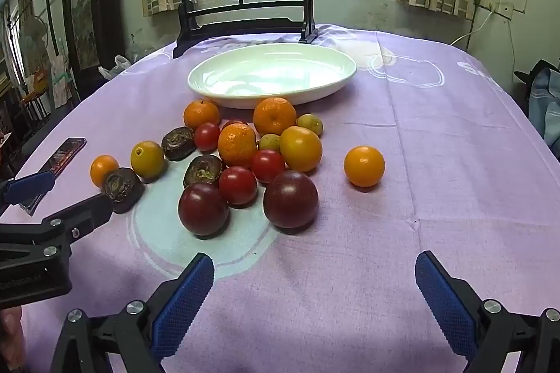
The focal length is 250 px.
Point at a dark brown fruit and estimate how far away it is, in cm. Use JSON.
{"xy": [290, 202], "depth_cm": 16.5}
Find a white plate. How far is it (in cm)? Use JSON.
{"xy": [299, 72], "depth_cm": 38.0}
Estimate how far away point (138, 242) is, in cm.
16.6
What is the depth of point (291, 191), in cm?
16.6
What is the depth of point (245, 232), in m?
0.182
